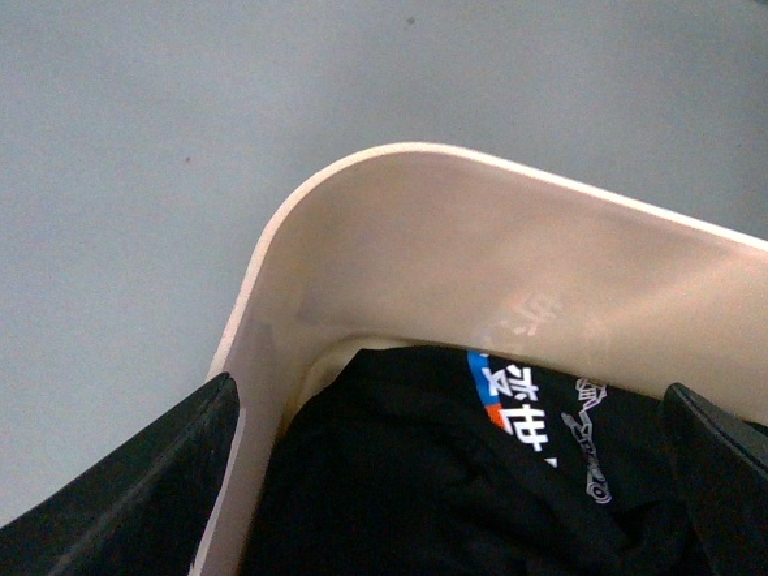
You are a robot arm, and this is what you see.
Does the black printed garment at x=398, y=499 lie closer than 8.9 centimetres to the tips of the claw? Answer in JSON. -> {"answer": false}
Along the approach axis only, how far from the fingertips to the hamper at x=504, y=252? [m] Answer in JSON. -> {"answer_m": 0.105}
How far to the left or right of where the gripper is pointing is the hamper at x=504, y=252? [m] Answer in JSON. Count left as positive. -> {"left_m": -0.031}
